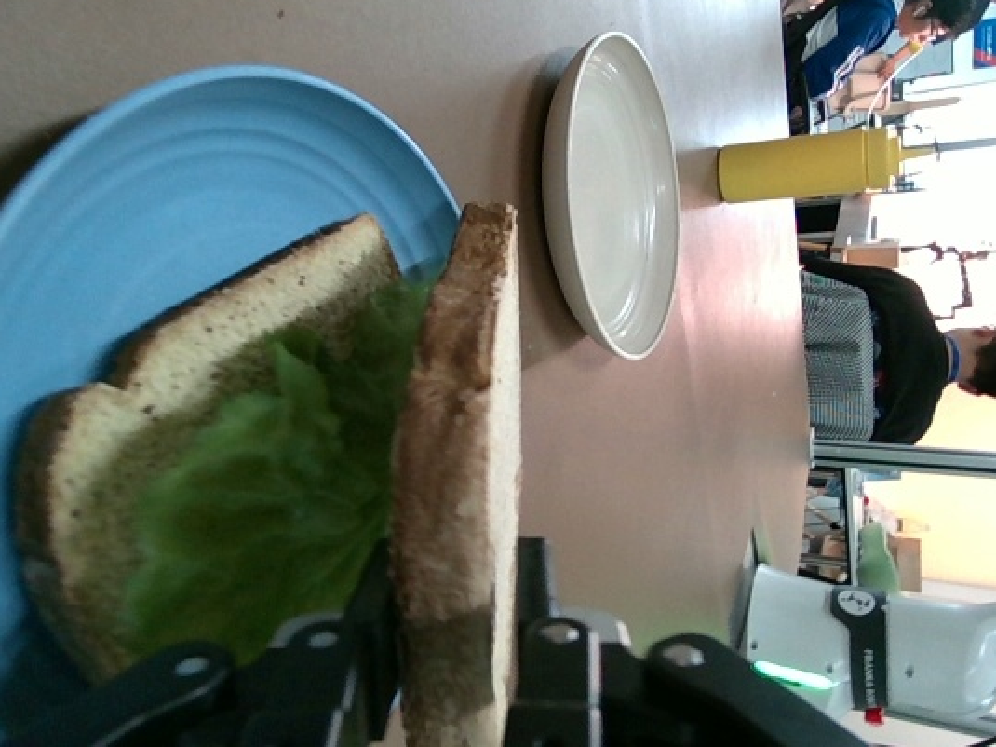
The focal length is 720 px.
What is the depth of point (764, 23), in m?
1.109
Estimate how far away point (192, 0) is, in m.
0.204
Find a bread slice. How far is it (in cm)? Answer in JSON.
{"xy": [101, 438], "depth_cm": 16.2}
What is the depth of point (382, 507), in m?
0.202
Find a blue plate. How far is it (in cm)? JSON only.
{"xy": [216, 164], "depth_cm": 20.2}
